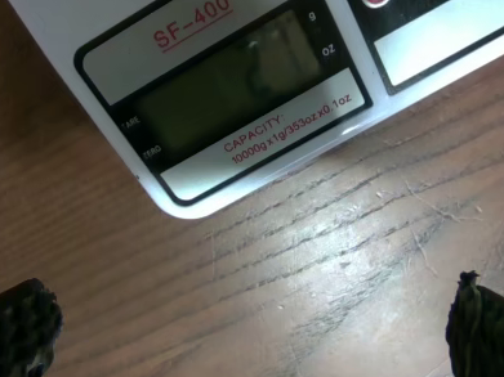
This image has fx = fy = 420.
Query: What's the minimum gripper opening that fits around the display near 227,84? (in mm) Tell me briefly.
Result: Something like 21 millimetres.
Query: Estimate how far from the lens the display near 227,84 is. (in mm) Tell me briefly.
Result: Somewhere near 119 millimetres.
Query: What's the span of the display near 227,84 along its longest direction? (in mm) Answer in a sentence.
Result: It comes to about 52 millimetres.
